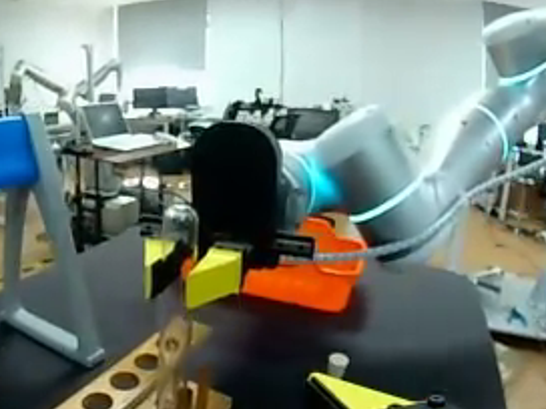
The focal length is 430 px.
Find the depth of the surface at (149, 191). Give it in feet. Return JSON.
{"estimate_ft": 9.6}
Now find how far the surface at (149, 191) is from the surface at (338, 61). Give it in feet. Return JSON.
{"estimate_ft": 10.5}
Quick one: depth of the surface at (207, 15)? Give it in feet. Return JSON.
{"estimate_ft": 17.7}
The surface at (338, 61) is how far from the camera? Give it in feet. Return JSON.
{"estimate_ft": 16.5}
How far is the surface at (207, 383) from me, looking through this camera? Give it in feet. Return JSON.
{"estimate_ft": 1.1}
